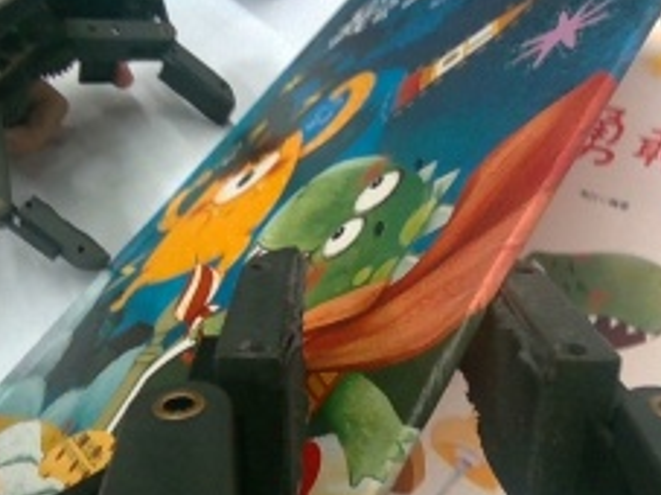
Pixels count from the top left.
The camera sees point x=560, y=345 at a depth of 2.9 inches.
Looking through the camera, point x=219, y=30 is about 14.7 inches away.
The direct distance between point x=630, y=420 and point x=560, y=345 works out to 0.4 inches.
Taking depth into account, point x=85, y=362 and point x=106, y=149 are 6.0 inches apart.
